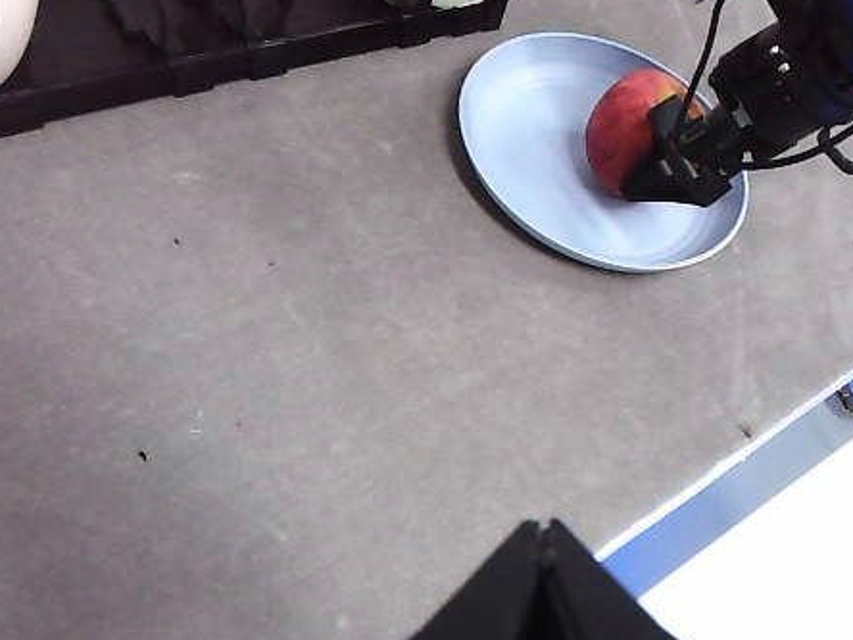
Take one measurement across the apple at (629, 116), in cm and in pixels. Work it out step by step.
True size ≈ 7.1 cm
Endpoints: (595, 174), (657, 70)
Size in pixels = sqrt((657 - 595)^2 + (174 - 70)^2) = 121 px
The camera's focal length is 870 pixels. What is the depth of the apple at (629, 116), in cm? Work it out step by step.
Depth = focal length * true size / size in pixels = 870 * 7.1 / 121 = 51.0 cm
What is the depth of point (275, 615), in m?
0.38
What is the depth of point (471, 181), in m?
0.53
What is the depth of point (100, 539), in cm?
37.0
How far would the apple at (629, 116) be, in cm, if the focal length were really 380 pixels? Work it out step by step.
Depth = focal length * true size / size in pixels = 380 * 7.1 / 121 = 22.3 cm
